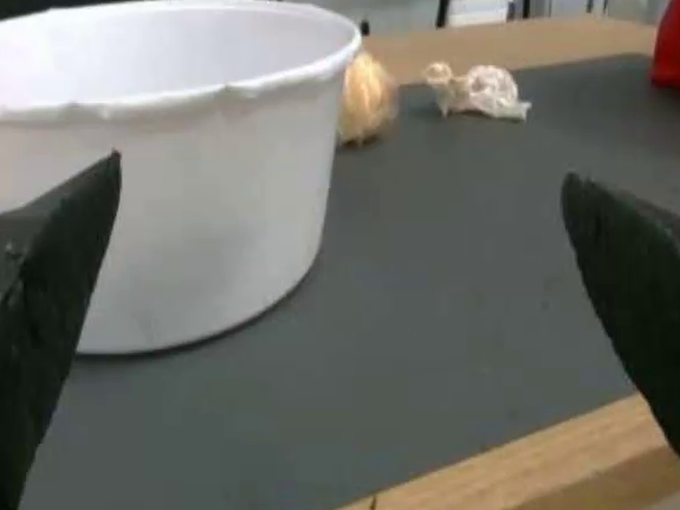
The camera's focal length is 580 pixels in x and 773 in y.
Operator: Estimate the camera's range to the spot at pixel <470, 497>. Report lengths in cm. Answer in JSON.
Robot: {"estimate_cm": 20.5}
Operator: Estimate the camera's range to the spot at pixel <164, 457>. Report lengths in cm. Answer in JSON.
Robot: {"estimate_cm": 20.8}
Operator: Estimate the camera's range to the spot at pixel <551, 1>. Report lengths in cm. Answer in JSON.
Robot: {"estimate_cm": 333.4}
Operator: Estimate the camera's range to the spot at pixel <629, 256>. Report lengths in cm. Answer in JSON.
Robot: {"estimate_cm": 10.7}
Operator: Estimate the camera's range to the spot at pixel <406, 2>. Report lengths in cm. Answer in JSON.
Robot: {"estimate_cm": 327.3}
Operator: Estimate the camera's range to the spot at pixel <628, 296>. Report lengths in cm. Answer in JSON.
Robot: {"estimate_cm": 10.8}
